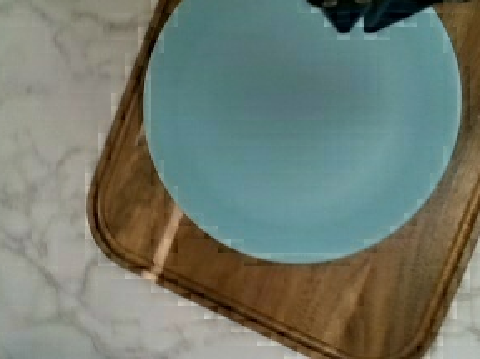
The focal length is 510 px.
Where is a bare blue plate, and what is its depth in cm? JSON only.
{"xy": [301, 113], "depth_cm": 42.5}
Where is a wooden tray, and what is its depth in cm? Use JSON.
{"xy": [357, 306], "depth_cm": 41.7}
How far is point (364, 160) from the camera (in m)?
0.412
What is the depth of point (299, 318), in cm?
42.6
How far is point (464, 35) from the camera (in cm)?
40.9
